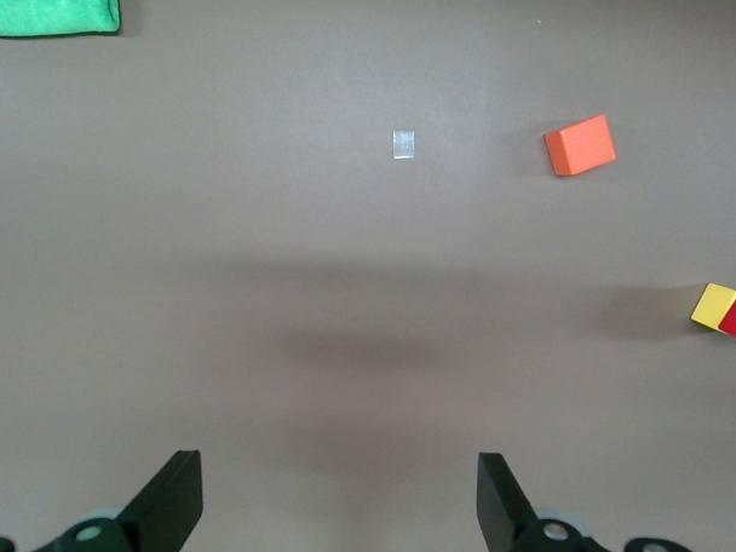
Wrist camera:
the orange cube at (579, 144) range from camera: 495 mm.
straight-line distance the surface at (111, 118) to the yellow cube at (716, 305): 739 mm.
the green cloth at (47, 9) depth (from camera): 496 mm.
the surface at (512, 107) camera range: 532 mm.
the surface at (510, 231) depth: 562 mm.
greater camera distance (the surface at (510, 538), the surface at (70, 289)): The surface at (70, 289).
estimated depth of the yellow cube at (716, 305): 548 mm.
